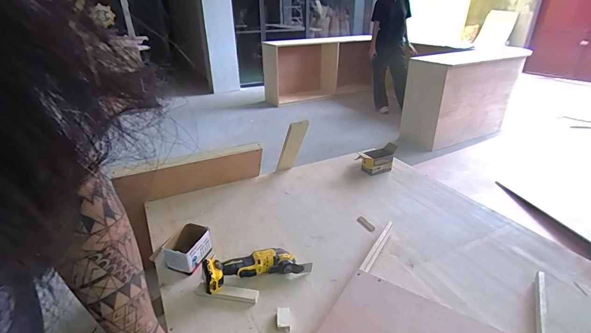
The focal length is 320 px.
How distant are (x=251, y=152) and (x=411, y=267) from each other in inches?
30.70

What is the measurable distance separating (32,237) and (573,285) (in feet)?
4.112

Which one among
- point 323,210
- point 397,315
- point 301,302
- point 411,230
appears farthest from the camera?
point 323,210

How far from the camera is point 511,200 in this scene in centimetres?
209.3

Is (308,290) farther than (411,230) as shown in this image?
No

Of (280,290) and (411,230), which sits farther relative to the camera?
(411,230)

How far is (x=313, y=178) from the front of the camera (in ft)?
4.897

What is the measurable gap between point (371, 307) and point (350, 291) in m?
0.070

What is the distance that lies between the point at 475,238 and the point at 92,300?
1125 millimetres

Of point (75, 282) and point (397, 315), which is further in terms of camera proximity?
point (397, 315)

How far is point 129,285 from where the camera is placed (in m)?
0.391

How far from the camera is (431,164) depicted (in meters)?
2.557

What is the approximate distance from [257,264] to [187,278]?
0.711 feet

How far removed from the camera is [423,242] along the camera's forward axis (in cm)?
107.0

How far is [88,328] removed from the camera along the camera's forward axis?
1.295 m

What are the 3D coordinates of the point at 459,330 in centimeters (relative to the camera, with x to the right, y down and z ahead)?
(37.7, 37.6, 72.6)

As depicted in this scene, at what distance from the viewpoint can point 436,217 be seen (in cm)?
122.1

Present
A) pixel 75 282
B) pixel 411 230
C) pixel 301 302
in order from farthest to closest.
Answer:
pixel 411 230, pixel 301 302, pixel 75 282

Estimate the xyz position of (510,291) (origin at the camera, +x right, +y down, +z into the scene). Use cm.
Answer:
(61.6, 35.7, 90.8)

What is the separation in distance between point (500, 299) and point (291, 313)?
0.579m

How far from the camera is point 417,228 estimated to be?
45.21 inches

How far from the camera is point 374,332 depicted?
736 mm

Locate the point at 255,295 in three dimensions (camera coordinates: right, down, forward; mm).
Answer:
(-108, 354, 868)
